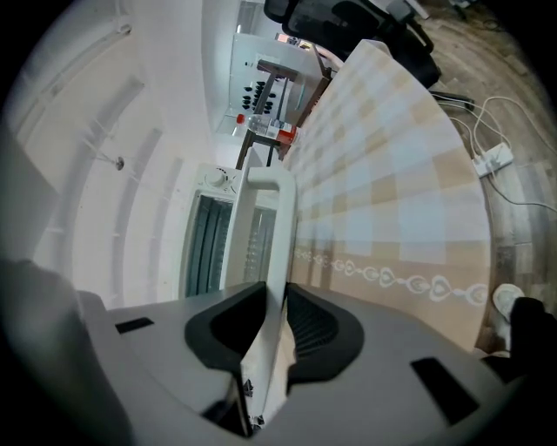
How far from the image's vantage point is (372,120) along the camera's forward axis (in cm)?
13.0

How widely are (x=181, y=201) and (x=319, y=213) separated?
5.583 metres

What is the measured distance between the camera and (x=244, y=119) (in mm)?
345

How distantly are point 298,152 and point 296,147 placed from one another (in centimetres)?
6.1

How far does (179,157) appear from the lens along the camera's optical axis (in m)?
3.533

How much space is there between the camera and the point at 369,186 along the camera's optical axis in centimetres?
13.6

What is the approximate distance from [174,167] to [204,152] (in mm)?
1216

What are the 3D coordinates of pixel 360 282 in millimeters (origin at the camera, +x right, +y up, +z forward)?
(91, -69, 124)

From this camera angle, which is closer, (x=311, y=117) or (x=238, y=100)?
(x=311, y=117)

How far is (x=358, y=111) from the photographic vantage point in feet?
0.510

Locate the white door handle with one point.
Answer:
(284,219)

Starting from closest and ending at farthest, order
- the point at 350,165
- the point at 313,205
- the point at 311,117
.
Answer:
the point at 350,165, the point at 313,205, the point at 311,117

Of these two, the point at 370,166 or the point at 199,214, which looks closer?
the point at 370,166

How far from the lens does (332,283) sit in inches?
6.71

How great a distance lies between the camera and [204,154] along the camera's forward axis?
349.2 cm

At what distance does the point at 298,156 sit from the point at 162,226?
4730mm

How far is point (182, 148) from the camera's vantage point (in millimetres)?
3166

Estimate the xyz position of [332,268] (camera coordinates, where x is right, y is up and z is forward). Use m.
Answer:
(0.077, -0.070, 0.178)
